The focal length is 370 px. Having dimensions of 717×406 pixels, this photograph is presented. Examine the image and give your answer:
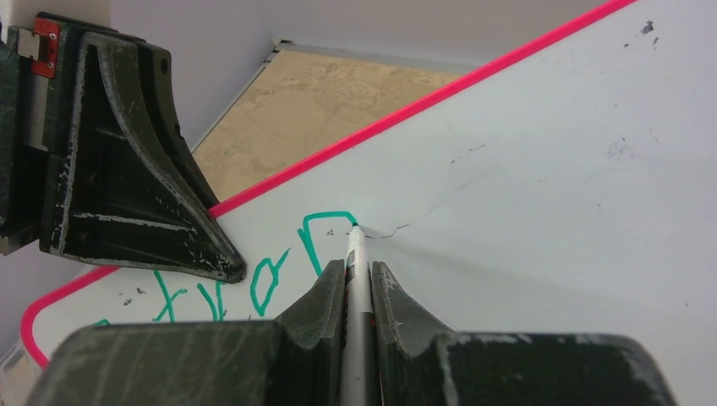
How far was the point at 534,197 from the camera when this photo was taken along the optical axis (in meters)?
0.167

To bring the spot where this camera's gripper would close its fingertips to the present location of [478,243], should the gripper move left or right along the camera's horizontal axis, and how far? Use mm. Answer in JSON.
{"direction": "right", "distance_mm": 54}

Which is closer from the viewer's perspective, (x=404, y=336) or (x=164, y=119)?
(x=404, y=336)

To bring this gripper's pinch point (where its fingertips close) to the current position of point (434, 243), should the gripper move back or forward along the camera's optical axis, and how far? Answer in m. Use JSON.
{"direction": "forward", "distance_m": 0.023}

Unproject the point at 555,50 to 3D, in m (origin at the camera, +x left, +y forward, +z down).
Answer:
(-0.083, 0.158, -0.069)

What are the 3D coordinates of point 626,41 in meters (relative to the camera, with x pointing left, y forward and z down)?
(-0.113, 0.156, -0.072)

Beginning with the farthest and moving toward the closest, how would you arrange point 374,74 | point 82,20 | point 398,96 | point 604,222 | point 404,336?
point 374,74
point 398,96
point 604,222
point 82,20
point 404,336

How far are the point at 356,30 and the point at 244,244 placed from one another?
0.541 meters

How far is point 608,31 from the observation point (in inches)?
6.14

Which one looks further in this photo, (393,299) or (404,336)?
(393,299)

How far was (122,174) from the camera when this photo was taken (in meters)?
0.157

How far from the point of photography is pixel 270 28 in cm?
74.3

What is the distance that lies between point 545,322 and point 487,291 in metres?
0.030

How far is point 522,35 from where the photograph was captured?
460 mm

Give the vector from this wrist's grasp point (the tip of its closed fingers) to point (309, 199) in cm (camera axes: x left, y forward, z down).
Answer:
(2.4, 2.5, -3.1)

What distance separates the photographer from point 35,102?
13.5 cm

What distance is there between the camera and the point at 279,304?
0.580ft

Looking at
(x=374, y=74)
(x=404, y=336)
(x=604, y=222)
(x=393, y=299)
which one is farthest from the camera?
(x=374, y=74)

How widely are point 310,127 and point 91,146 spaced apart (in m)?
0.436

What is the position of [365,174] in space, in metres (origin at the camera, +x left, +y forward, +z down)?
(0.000, 0.171, -0.016)

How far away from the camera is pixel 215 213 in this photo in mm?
175

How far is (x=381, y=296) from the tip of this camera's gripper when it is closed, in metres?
0.047

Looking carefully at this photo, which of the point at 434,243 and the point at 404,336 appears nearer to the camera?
the point at 404,336

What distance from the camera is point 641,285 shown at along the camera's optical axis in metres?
0.166

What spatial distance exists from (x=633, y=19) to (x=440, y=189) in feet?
0.356

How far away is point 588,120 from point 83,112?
20.9 centimetres
